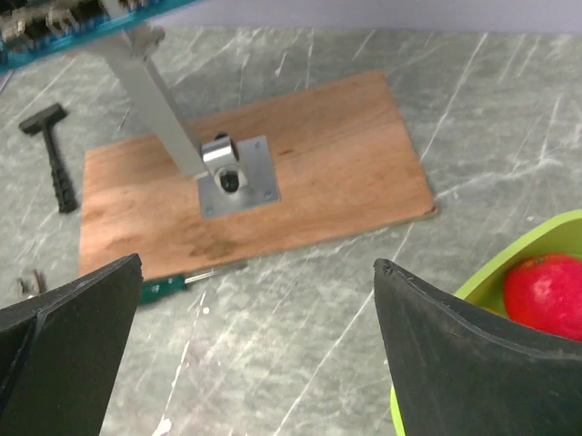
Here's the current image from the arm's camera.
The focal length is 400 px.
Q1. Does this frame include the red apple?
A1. Yep

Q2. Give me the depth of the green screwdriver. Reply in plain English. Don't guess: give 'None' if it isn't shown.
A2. The green screwdriver sits 45.3 centimeters from the camera.

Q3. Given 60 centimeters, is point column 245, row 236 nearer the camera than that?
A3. Yep

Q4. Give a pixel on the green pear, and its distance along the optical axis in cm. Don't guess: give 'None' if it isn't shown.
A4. None

